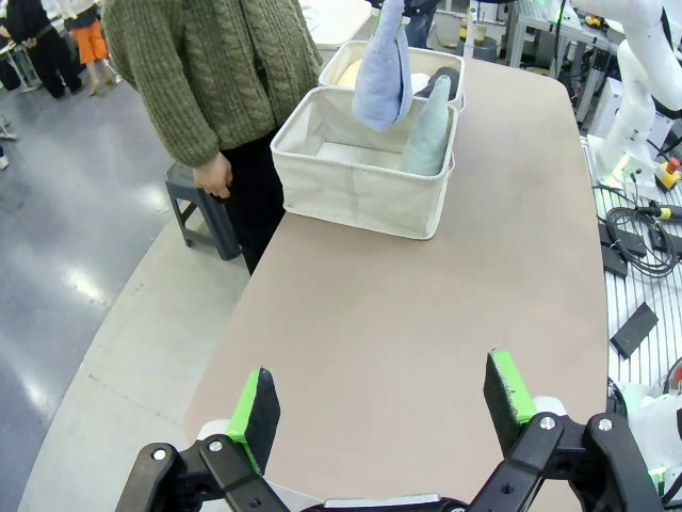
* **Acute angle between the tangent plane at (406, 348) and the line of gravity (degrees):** 90
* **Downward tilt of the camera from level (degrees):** 55
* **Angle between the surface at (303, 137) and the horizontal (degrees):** 84
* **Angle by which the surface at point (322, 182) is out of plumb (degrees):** 1
